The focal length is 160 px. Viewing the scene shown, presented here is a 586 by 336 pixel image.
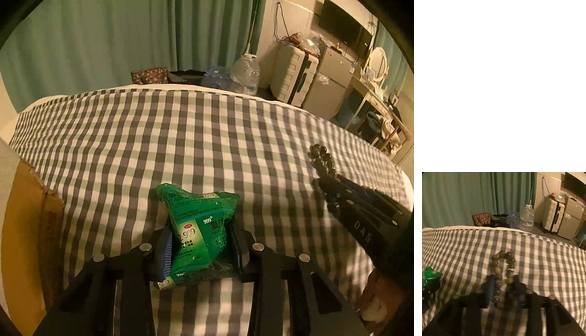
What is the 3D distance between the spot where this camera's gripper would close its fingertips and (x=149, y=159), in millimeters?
66

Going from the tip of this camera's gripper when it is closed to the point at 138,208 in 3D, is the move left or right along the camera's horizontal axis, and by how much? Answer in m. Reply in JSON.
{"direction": "left", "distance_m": 0.048}

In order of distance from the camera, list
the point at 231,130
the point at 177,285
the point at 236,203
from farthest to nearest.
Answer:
the point at 231,130 > the point at 236,203 > the point at 177,285

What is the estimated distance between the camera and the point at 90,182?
0.120 metres

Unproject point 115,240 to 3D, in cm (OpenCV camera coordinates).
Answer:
(-6.4, 4.8, 9.9)

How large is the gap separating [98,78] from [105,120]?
69.9 cm

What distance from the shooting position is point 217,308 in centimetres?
8.0

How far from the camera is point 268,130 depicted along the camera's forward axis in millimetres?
153

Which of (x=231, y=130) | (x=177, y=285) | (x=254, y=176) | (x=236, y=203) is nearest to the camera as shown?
(x=177, y=285)

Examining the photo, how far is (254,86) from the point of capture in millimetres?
1056

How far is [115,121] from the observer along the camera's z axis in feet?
0.485

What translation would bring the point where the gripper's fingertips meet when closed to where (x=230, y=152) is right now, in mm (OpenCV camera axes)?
(27, -57, 11)

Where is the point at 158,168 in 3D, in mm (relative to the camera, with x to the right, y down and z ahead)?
(-35, -7, 129)

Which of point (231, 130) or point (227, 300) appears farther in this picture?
point (231, 130)

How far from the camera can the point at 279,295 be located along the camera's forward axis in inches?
1.75

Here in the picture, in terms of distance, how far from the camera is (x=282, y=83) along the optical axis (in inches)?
42.05

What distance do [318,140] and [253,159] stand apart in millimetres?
103

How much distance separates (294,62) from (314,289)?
1426mm

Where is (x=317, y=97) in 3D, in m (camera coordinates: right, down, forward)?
(1.059, -0.725, 1.025)

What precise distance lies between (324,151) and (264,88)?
5.476 ft

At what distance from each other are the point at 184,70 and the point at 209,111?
5.696ft

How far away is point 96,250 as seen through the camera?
9.3cm

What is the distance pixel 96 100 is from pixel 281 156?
9.08 inches

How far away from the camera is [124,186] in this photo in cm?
12.0

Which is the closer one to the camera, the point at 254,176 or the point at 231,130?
the point at 254,176

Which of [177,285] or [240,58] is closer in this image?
[177,285]

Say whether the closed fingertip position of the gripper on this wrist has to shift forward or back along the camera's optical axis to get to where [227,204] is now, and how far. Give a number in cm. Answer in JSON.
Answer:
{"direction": "back", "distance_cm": 2.3}
